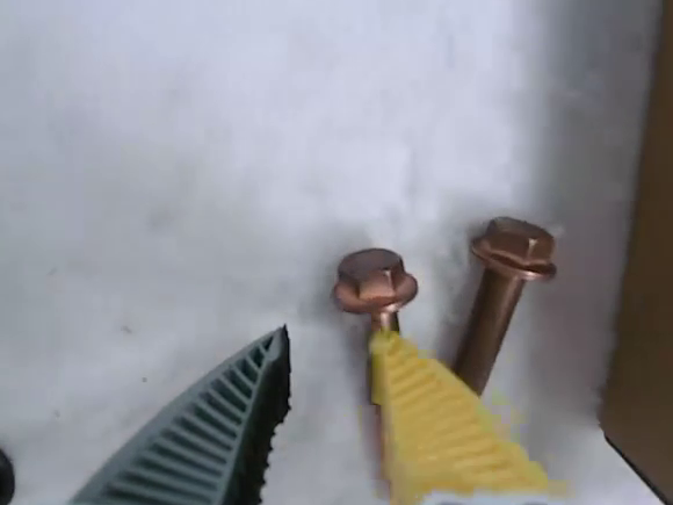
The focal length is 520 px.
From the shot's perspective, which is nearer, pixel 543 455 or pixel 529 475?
pixel 529 475

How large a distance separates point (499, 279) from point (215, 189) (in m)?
0.075

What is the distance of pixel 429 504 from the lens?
0.079m

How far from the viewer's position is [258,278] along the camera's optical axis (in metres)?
0.138

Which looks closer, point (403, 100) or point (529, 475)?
point (529, 475)

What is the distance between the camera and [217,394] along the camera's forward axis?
0.104 metres

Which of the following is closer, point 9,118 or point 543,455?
point 9,118

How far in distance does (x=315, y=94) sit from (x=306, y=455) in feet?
0.332

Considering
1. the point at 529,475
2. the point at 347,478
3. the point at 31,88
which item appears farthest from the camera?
the point at 347,478

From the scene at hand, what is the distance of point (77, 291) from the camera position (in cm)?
13.6

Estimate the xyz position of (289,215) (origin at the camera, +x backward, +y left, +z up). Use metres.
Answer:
(-0.133, 0.012, 0.009)

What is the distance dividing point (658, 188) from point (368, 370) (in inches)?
3.40

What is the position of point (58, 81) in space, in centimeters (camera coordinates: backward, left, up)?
(-12.2, 6.5, 4.0)

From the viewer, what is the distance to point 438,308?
14.2cm

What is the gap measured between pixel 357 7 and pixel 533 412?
0.119m

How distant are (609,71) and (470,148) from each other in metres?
0.037

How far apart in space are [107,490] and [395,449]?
0.158 ft

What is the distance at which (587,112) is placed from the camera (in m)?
0.130

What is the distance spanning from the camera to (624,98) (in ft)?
0.427

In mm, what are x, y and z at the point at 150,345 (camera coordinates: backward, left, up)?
(-141, 51, -25)

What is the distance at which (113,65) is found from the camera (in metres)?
0.122

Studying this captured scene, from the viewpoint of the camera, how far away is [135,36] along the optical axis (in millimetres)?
121

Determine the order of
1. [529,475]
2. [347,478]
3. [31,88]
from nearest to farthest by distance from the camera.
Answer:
[529,475] → [31,88] → [347,478]
